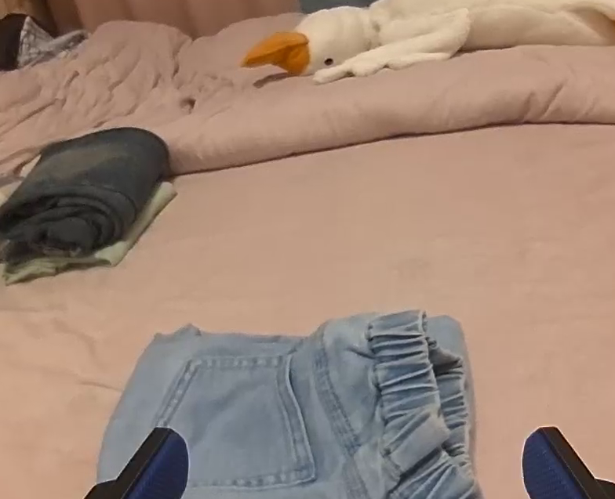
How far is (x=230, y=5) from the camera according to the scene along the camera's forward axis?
54.16 inches

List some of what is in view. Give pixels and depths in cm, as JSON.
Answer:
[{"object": "pants", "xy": [299, 463], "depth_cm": 24.0}]

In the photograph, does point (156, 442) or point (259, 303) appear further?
point (259, 303)

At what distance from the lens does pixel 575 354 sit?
280 mm

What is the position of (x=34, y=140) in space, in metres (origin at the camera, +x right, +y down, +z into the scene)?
(-0.545, -0.227, 0.837)

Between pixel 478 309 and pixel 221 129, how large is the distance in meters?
0.489

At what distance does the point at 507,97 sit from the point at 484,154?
0.352 feet

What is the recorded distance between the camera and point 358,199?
53.1 cm

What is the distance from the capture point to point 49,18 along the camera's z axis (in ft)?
4.657

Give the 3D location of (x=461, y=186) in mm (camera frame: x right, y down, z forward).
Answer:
(165, -71, 503)

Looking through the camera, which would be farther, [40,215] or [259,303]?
[40,215]

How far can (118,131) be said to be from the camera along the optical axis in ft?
2.162

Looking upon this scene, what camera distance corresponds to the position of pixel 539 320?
0.314m

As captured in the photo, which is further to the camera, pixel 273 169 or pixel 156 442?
pixel 273 169

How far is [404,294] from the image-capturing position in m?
0.378

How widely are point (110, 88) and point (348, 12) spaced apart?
57.1 cm

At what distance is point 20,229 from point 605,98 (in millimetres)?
790

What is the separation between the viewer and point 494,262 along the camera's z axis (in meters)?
0.381
